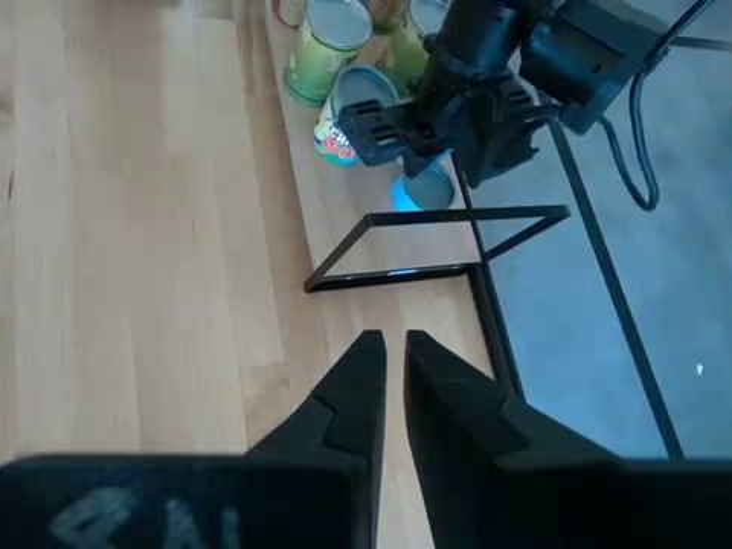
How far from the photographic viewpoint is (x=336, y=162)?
53.7cm

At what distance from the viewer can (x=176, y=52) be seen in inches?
22.02

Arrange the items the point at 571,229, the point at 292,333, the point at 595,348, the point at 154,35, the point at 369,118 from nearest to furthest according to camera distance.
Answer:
the point at 369,118, the point at 292,333, the point at 154,35, the point at 595,348, the point at 571,229

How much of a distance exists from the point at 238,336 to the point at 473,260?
27.3cm

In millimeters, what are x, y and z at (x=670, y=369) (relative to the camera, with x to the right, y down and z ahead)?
(1099, 345, 1849)

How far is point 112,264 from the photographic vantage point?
0.46 metres

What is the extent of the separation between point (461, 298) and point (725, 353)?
6.274 ft

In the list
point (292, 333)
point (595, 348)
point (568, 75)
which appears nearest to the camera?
point (568, 75)

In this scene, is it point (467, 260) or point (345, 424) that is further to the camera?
point (467, 260)

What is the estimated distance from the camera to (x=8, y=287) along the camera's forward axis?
1.376 ft

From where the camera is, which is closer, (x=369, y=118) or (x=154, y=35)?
(x=369, y=118)

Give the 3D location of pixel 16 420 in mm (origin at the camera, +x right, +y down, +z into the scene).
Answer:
(-292, 122, 392)

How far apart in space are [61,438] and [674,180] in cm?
251.7

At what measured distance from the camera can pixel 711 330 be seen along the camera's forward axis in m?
2.01

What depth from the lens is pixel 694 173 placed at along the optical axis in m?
2.32

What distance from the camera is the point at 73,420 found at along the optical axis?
40.8cm

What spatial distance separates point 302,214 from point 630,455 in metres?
1.61

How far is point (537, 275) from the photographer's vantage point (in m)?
1.75

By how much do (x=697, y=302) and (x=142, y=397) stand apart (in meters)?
2.20

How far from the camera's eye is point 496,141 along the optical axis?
0.39 meters

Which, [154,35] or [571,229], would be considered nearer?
[154,35]

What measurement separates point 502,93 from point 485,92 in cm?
1.3

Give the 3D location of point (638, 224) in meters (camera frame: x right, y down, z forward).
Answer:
(1.091, -0.200, 2.044)
